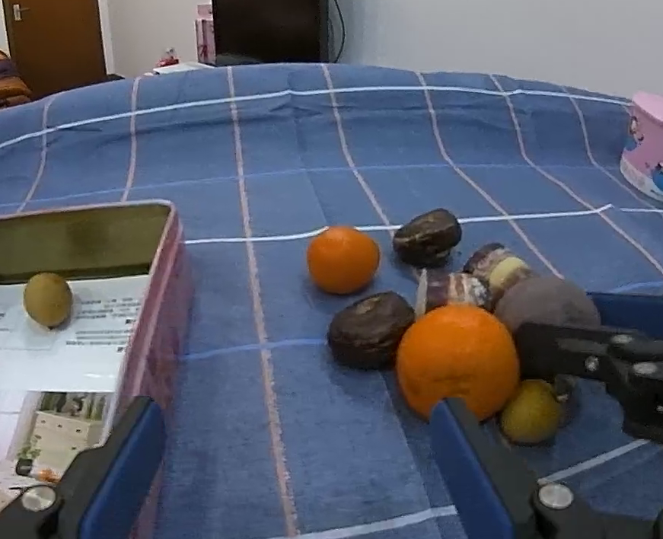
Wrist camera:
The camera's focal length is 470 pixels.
The estimated depth of the small yellow-green fruit at column 529, row 411 from the camera is 15.8 centimetres.
Between the green-brown fruit at column 47, row 300 and pixel column 229, row 239, the one that lies farther from the camera is pixel column 229, row 239.
Checking the pink tin at column 176, row 288 against pixel column 27, row 71, the one with less depth is the pink tin at column 176, row 288.
